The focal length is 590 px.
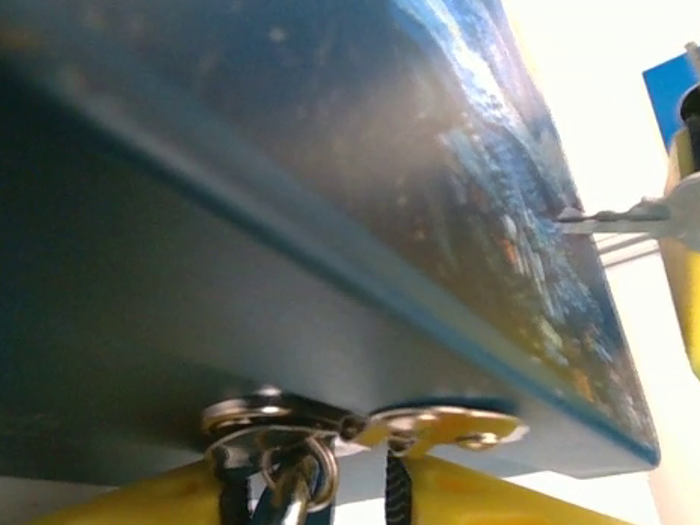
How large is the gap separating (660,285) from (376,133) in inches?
31.03

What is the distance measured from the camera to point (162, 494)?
74 mm

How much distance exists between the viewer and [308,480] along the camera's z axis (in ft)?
0.25

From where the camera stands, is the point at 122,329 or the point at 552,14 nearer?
the point at 122,329

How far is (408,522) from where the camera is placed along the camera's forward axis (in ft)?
0.25

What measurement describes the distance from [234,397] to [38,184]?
39mm

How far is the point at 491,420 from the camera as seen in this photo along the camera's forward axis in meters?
0.08

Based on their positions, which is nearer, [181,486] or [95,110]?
[95,110]

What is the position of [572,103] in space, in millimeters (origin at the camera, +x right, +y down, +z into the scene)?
(208, -150, 573)

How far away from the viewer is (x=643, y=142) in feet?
2.05

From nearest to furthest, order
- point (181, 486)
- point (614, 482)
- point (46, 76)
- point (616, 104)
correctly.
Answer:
point (46, 76) → point (181, 486) → point (614, 482) → point (616, 104)

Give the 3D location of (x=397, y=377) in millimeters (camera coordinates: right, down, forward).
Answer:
(5, 13, 69)

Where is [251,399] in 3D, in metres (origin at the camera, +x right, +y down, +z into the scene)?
(-0.012, 0.016, 0.070)

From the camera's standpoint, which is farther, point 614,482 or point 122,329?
point 614,482

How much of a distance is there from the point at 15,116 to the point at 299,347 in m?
0.04

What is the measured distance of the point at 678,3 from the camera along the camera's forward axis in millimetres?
495

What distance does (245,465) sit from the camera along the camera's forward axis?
0.08m

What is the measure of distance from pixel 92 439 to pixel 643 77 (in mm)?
596

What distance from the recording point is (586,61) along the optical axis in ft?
1.75

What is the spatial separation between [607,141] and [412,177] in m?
0.62

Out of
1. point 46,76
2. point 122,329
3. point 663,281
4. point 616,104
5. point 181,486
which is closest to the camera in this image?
point 46,76

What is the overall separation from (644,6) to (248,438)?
0.54 meters

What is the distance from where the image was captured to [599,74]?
1.795ft
